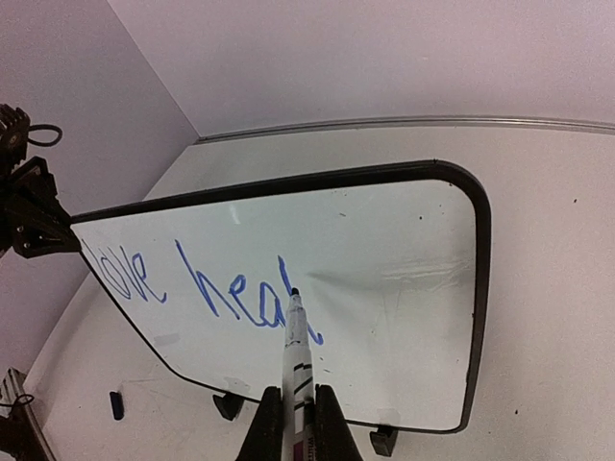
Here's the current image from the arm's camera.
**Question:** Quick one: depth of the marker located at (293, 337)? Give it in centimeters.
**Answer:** 11.3 cm

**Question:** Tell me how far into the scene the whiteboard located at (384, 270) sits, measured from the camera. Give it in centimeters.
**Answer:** 13.2 cm

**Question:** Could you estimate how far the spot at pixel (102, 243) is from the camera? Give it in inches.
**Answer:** 8.5 in

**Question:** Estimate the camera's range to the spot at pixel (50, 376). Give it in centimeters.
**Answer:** 45.3 cm

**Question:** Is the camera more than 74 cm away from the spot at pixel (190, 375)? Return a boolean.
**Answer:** False

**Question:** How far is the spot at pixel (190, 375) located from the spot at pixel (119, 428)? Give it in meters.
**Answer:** 0.164 m

